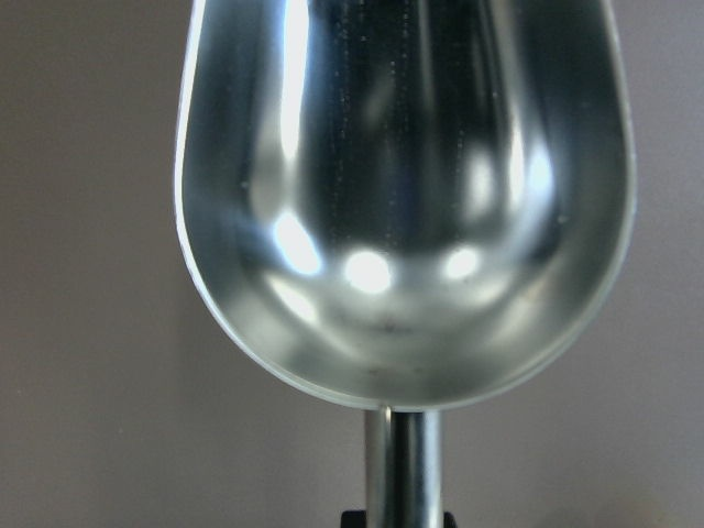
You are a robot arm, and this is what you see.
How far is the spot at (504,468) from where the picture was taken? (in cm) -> Approximately 33.2 centimeters.
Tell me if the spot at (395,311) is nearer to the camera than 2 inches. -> Nope
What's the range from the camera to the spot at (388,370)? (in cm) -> About 12.4 centimeters.
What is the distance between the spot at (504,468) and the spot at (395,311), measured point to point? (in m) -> Straight line: 0.251 meters.
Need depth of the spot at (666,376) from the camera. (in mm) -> Around 329 millimeters.
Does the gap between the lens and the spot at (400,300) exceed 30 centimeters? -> Nope
